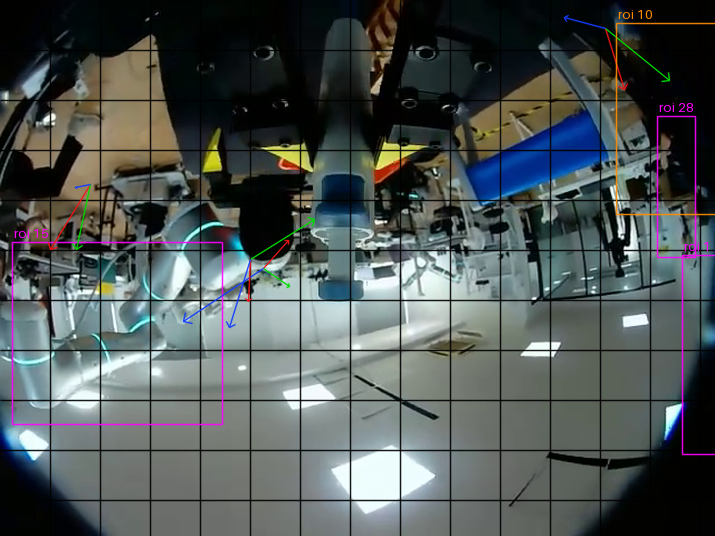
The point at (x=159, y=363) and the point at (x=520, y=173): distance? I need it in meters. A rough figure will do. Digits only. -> 5.8
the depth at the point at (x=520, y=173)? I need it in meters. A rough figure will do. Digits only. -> 0.3
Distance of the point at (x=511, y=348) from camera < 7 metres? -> yes
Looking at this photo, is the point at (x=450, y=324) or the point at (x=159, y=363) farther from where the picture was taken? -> point at (x=450, y=324)
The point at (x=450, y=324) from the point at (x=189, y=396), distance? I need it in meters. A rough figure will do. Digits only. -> 5.5
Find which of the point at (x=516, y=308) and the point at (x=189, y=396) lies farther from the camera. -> point at (x=516, y=308)
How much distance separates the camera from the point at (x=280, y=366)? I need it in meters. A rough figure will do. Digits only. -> 3.8
